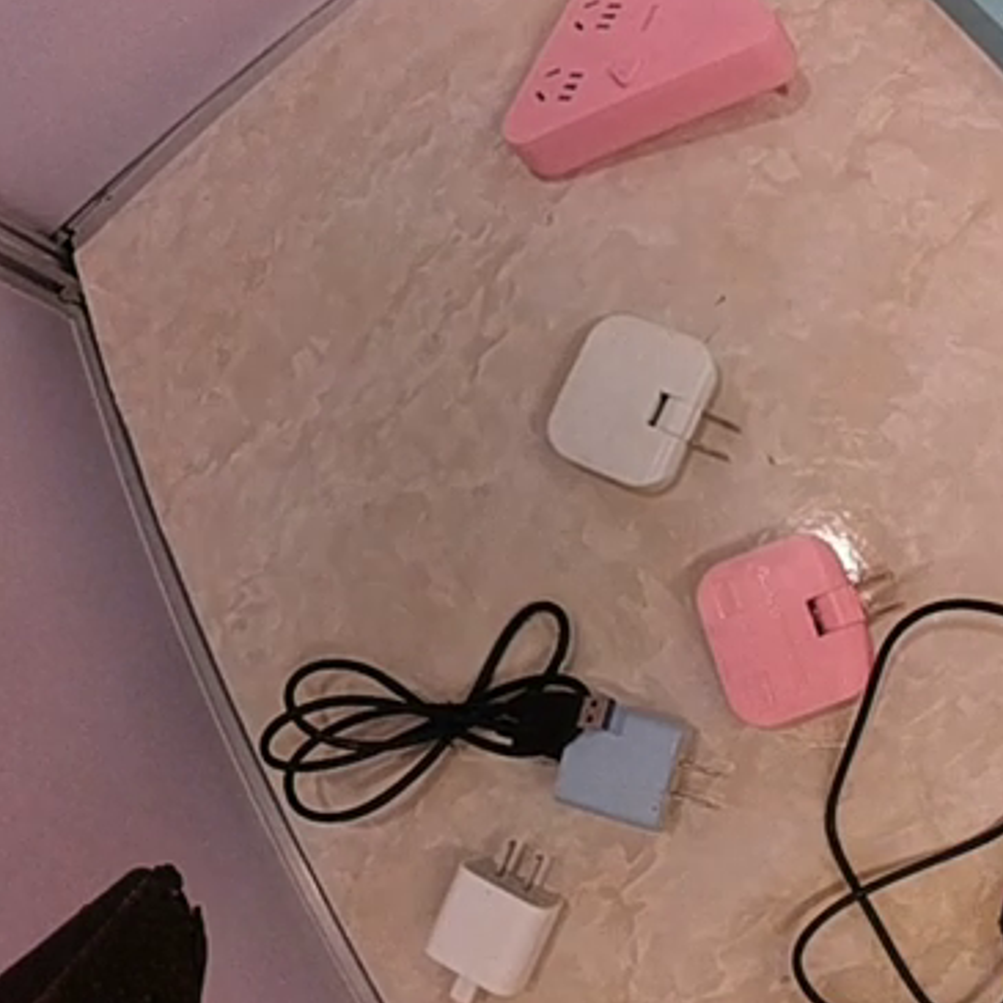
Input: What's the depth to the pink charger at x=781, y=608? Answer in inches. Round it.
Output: 14 inches
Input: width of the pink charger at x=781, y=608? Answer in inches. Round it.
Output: 2 inches
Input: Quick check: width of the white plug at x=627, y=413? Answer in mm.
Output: 59 millimetres
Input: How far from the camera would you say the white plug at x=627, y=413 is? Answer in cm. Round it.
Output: 39 centimetres
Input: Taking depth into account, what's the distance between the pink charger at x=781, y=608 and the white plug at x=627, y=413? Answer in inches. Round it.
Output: 4 inches
